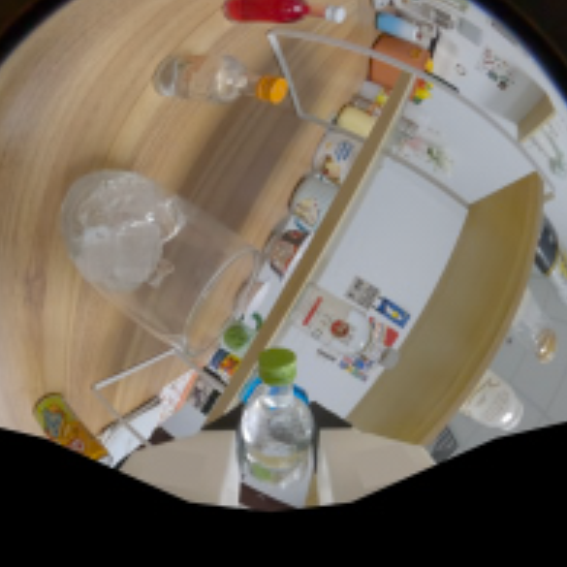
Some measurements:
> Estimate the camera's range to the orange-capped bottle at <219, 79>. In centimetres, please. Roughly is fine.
11
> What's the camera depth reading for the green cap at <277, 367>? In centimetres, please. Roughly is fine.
10
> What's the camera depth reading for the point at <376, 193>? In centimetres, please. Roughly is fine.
185
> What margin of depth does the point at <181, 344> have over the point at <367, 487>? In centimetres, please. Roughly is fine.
5
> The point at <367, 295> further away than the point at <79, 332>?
yes
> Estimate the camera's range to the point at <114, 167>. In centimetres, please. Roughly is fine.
14
